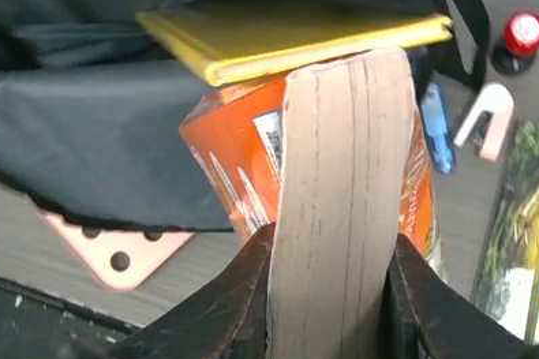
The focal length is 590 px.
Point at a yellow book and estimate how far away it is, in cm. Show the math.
Position in the image: (239, 40)
Endpoints: (170, 50), (442, 16)
Apparent size = √((442 - 170)² + (50 - 16)²) = 274 px
Physical size ≈ 16.7 cm
Distance = focal length × physical size / apparent size = 590 × 16.7 / 274 = 36.0 cm
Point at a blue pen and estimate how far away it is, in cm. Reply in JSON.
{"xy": [433, 96], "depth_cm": 55.4}
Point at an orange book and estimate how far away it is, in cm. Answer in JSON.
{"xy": [232, 128], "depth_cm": 18.9}
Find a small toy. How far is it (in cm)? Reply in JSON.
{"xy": [524, 33], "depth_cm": 49.6}
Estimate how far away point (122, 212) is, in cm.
42.1
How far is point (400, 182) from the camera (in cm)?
11.7
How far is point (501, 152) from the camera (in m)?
0.557
